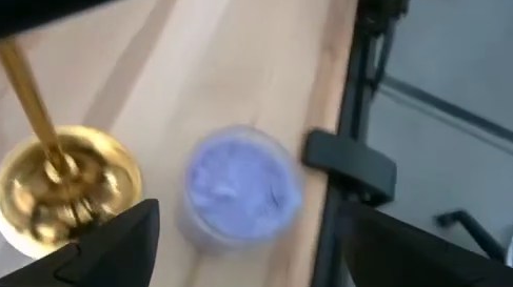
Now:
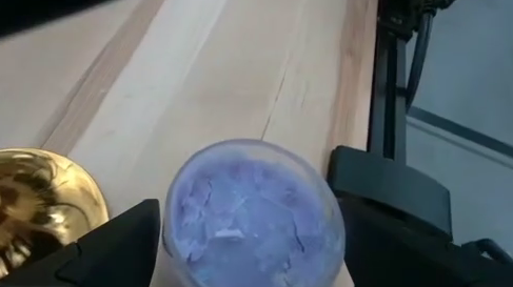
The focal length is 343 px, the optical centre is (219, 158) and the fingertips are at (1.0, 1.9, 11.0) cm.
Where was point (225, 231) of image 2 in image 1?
[223, 189]
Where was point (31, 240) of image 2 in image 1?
[93, 195]
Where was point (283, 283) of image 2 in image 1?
[262, 223]
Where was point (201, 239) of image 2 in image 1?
[208, 193]
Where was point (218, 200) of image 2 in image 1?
[219, 169]
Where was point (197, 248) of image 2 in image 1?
[204, 199]
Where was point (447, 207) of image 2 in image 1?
[392, 178]
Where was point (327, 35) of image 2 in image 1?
[310, 32]
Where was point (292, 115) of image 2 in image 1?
[278, 102]
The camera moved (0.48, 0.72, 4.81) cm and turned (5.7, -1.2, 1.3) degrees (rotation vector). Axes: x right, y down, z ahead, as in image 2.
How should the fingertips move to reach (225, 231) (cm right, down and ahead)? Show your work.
Match in image 1: (223, 189)
Lens distortion: small
Corrected for the turn = (223, 189) rotated by (-5.7, 1.2, -1.3) degrees = (231, 224)
Parallax in y = 224 − 231 = -7 px, too small to triangulate
Depth ≈ 9.5 cm
Right of the camera = (x − centre x) × depth ÷ focal length = (225 − 219) × 9.5 ÷ 343 = 0.2 cm
Down from the camera = (y − centre y) × depth ÷ focal length = (231 − 158) × 9.5 ÷ 343 = 2.0 cm
Offset = (right, down, depth) − fingertips = (0.2, 2.0, 9.5) − (1.0, 1.9, 11.0) = (-0.8, 0.1, -1.5) cm
Between the fingers? yes
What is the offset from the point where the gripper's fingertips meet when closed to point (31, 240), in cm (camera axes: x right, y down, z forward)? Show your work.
Match in image 1: (93, 195)
Lens distortion: small
Corrected for the turn = (93, 195) rotated by (-5.7, 1.2, -1.3) degrees = (100, 232)
Parallax in x = 100 − 31 = 69 px
Pixels from centre = 100 − 219 = -119 px
Depth = (focal length × move right − pixels from centre × move ahead) ÷ parallax = (343 × 0.48 − (-119) × 4.81) ÷ 69 = (164.64 − (-572.39)) ÷ 69 = 737.03 ÷ 69 = 10.7 cm
Right of the camera = (x − centre x) × depth ÷ focal length = (31 − 219) × 10.7 ÷ 343 = -5.9 cm
Down from the camera = (y − centre y) × depth ÷ focal length = (240 − 158) × 10.7 ÷ 343 = 2.6 cm
Offset = (right, down, depth) − fingertips = (-5.9, 2.6, 10.7) − (1.0, 1.9, 11.0) = (-6.9, 0.7, -0.3) cm
Between the fingers? no
